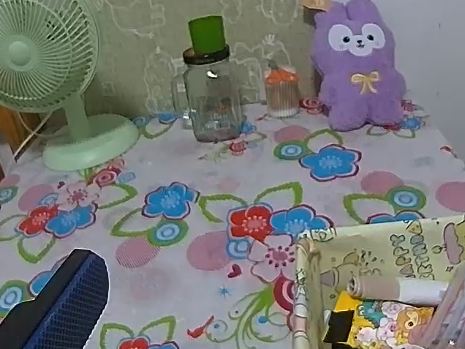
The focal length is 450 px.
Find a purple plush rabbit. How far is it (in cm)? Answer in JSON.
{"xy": [360, 66], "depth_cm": 68.0}
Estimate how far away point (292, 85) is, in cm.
72.6
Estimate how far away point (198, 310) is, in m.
0.39
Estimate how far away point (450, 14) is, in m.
0.78
